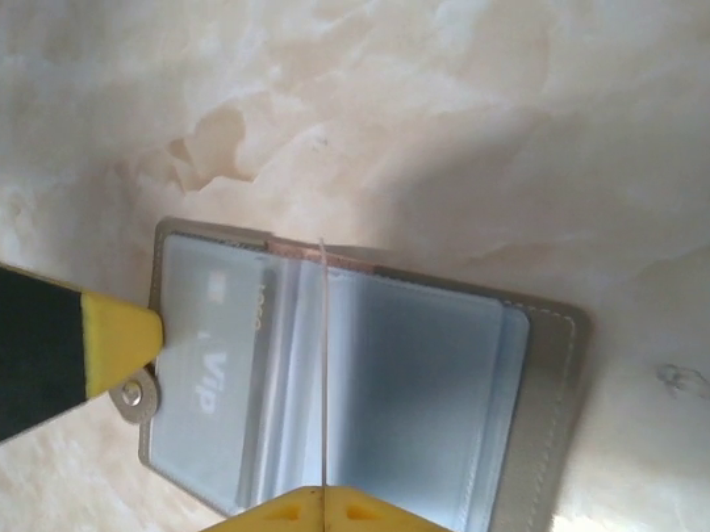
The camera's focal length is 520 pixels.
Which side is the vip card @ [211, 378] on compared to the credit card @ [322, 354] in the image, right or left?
left
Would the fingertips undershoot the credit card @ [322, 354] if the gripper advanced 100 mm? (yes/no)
No.
